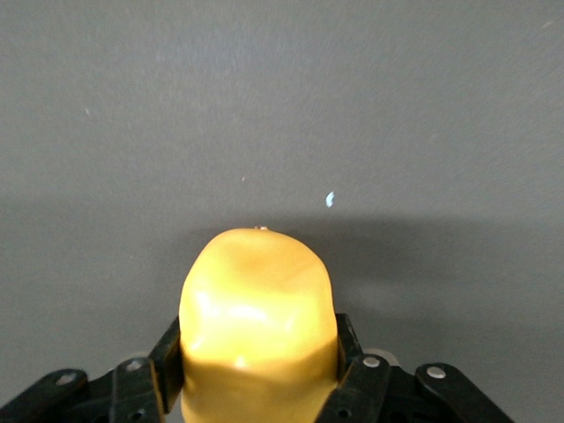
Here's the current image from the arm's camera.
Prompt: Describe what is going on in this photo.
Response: A black gripper has its two fingers on either side of a lumpy, shiny yellow object. Behind it is a plain grey surface with a few small pale specks on it.

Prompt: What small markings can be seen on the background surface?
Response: A few tiny pale specks

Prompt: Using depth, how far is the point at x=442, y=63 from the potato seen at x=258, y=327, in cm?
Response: Roughly 14.2cm

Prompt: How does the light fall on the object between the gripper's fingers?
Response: It is brightly lit with glossy highlights, while its lower part is in shadow.

